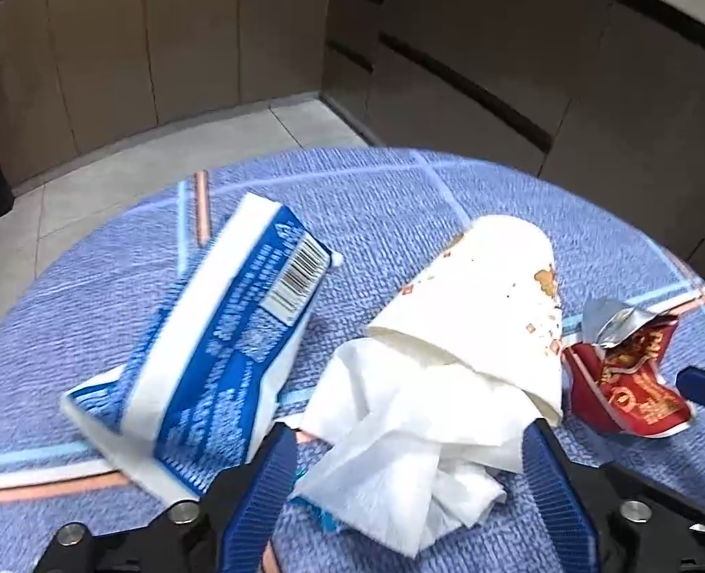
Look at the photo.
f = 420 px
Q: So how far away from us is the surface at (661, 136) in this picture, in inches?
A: 19.8 in
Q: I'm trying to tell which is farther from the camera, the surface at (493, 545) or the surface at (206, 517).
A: the surface at (493, 545)
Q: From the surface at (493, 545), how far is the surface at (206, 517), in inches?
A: 4.8 in
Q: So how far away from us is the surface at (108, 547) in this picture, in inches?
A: 2.6 in
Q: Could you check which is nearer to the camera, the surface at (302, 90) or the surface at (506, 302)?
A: the surface at (506, 302)
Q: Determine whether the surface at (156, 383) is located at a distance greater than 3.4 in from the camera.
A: yes
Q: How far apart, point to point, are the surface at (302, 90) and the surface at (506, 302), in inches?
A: 62.5 in
